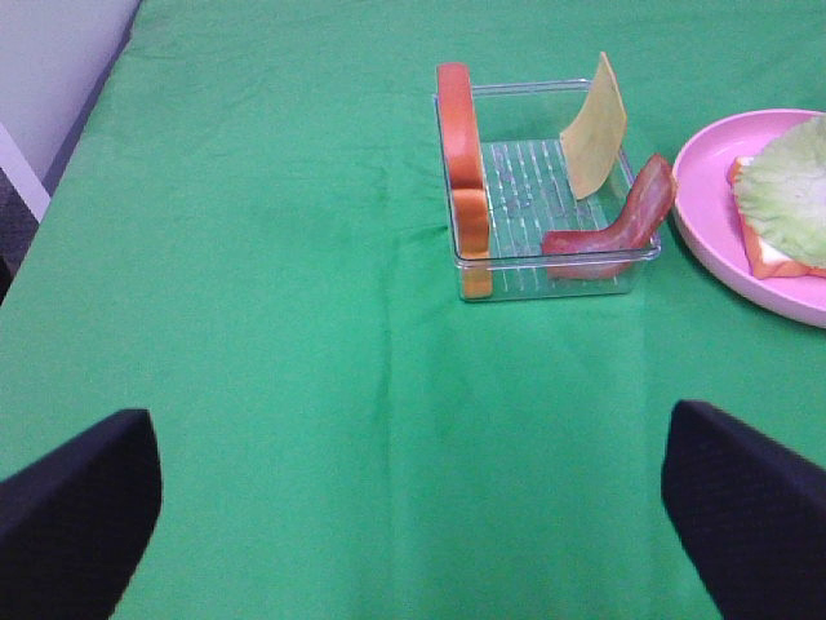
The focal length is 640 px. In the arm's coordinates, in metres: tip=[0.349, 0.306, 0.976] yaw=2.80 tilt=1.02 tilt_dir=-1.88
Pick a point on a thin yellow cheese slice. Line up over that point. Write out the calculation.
Thin yellow cheese slice: pixel (591, 138)
Spot straight below the gripper: below the image
Offset right in the image ≈ 0.135 m
Offset up in the image ≈ 0.342 m
Image right, in the arm's axes = (cos(yaw), sin(yaw)) = (cos(2.80), sin(2.80)) = (-0.942, 0.335)
Image up, in the arm's axes = (-sin(yaw), cos(yaw)) = (-0.335, -0.942)
Move = offset right · image right + offset up · image up = 0.135 · (-0.942, 0.335) + 0.342 · (-0.335, -0.942) = (-0.242, -0.277) m
Target = tip + move = (0.349, 0.306) + (-0.242, -0.277) = (0.107, 0.029) m
Length of the move = √((-0.242)² + (-0.277)²) = 0.368 m
Lined up to begin with (within 0.02 m)? 0.368 ≥ 0.02, so no
